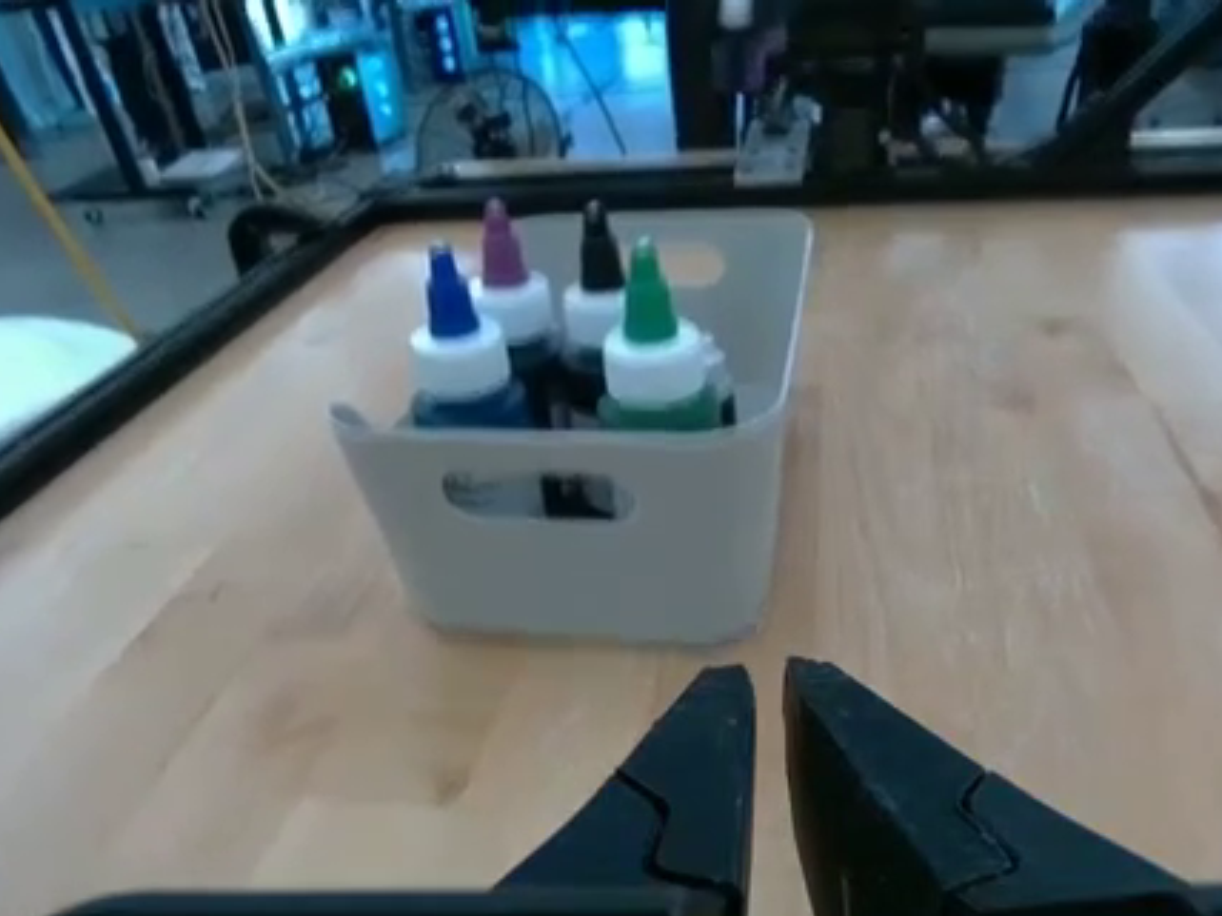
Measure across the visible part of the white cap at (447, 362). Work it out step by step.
Real size ≈ 2.7 cm
Edges: (411, 368), (507, 353)
Size in pixels = √((507 − 411)² + (368 − 353)²) = 97 px
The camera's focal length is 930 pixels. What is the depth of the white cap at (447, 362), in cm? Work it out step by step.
Depth = focal length × real size / size in pixels = 930 × 2.7 / 97 = 25.9 cm
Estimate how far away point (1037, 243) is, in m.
0.575
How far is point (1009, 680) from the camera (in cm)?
27.3
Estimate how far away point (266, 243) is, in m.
0.659
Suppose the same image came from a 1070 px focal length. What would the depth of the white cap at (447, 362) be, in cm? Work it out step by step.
Depth = focal length × real size / size in pixels = 1070 × 2.7 / 97 = 29.8 cm
